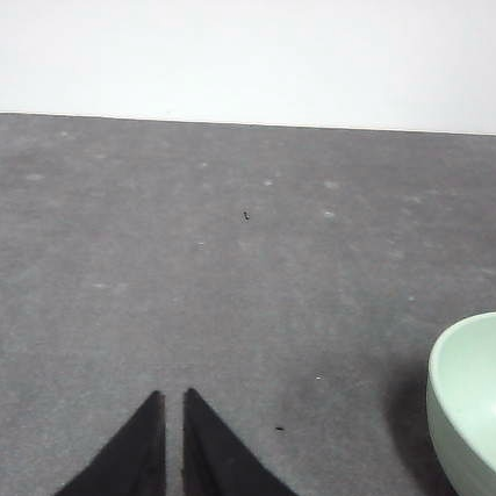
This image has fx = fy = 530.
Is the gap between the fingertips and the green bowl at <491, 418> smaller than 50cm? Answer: Yes
